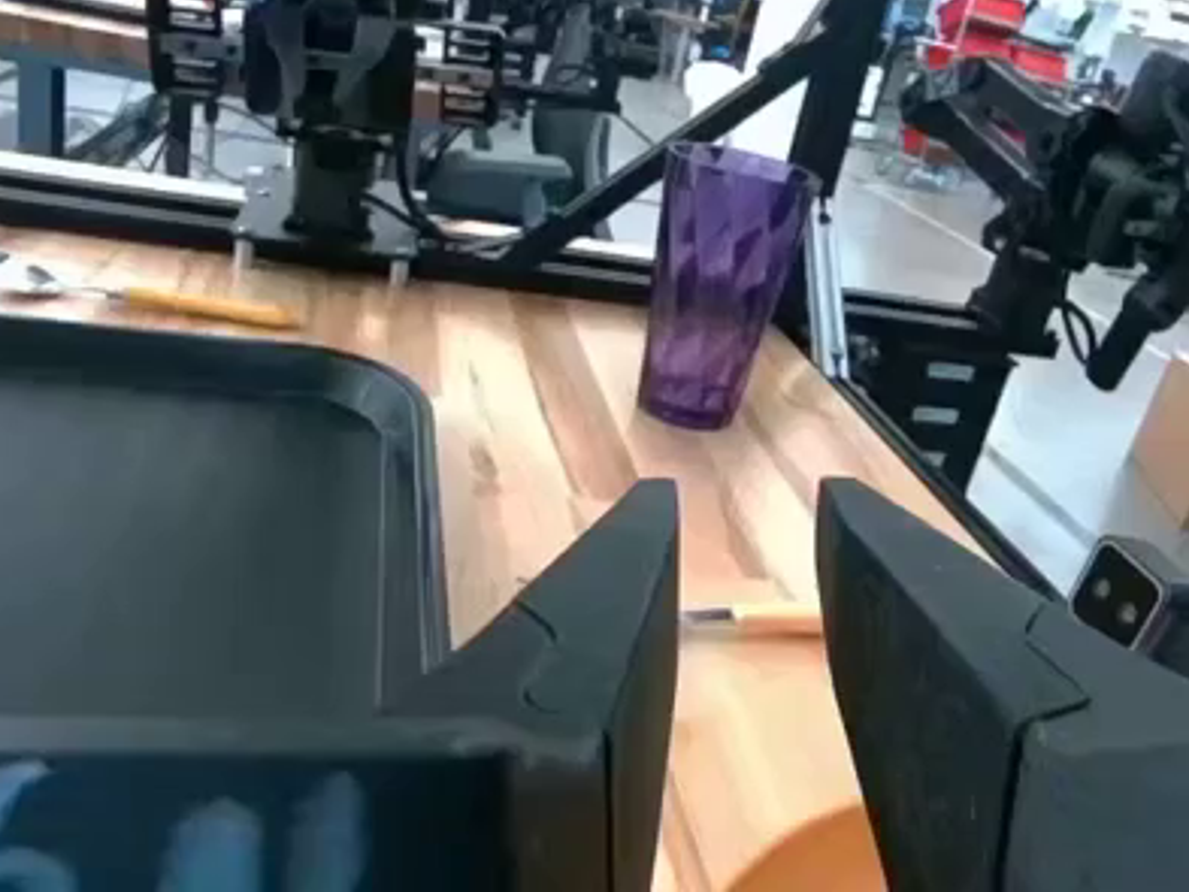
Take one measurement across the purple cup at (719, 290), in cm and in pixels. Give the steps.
True size ~ 7.2 cm
Opposite edges: (653, 277), (775, 301)
Size in pixels = sqrt((775 - 653)**2 + (301 - 277)**2) = 124 px
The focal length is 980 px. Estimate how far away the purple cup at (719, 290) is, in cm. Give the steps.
Distance from the camera = focal length * true size / size in pixels = 980 * 7.2 / 124 = 56.9 cm
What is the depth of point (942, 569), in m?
0.082
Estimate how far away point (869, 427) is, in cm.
64.9
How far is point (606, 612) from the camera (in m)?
0.073
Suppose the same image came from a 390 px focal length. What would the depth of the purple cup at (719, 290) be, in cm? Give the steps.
Distance from the camera = focal length * true size / size in pixels = 390 * 7.2 / 124 = 22.6 cm
